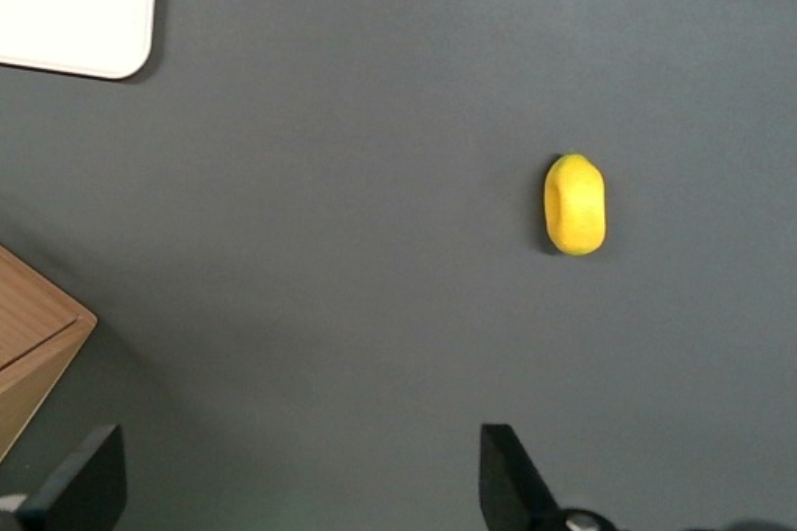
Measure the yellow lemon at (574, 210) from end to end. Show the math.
Physical size: about 8.2 cm
Opposite edges: (571, 154), (577, 254)
Apparent size = sqrt((577 - 571)^2 + (254 - 154)^2) = 100 px
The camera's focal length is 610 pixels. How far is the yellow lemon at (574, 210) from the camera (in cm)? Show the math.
Depth = focal length * physical size / apparent size = 610 * 8.2 / 100 = 50.0 cm
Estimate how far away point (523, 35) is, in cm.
50.1
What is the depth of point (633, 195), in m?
0.52
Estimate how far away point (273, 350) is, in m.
0.57
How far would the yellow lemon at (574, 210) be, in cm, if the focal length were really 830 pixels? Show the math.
Depth = focal length * physical size / apparent size = 830 * 8.2 / 100 = 68.1 cm
